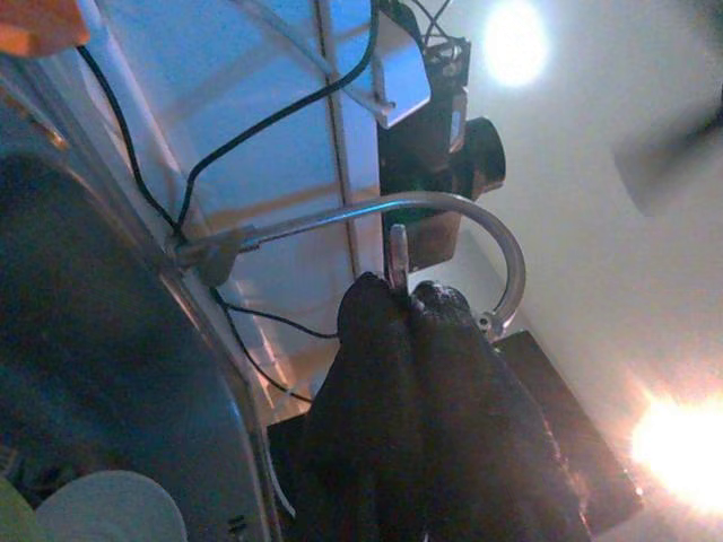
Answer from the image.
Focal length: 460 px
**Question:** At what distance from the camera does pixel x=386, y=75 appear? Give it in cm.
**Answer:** roughly 37.8 cm

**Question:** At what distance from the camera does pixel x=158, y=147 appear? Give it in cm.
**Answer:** roughly 40.7 cm

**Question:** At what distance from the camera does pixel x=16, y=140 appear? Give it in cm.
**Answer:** roughly 23.0 cm

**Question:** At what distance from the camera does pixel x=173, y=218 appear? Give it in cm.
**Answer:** roughly 45.2 cm

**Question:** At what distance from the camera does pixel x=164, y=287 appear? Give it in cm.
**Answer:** roughly 42.8 cm

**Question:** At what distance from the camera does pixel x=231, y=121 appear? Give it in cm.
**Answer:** roughly 41.4 cm

